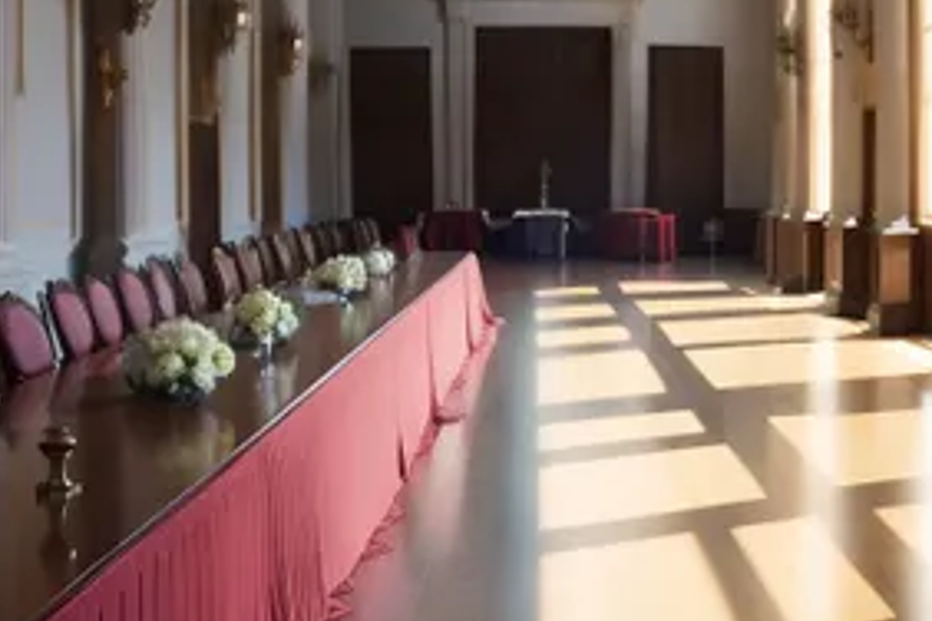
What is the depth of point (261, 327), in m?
6.934
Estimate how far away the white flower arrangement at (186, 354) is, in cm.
535.9
